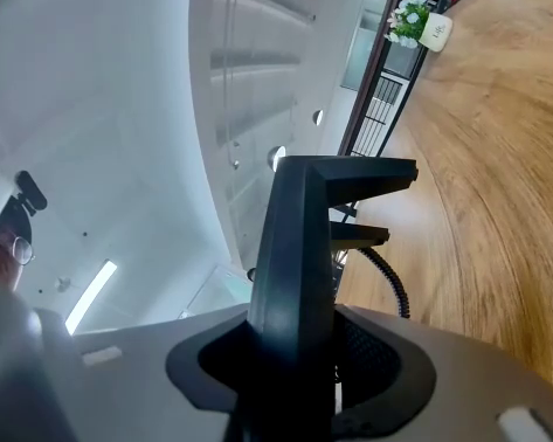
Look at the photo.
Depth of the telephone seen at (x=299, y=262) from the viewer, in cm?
The z-distance from the camera to the telephone seen at (x=299, y=262) is 9.3 centimetres.
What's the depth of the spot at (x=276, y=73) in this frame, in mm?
The spot at (x=276, y=73) is at a depth of 3809 millimetres.
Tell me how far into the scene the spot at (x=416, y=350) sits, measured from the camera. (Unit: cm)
The z-distance from the camera to the spot at (x=416, y=350) is 4.7 centimetres.
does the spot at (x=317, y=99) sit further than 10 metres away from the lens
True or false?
False
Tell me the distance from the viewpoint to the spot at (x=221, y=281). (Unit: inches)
The camera is separated from the spot at (x=221, y=281) by 135.5 inches.
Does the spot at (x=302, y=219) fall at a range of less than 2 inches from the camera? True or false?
False
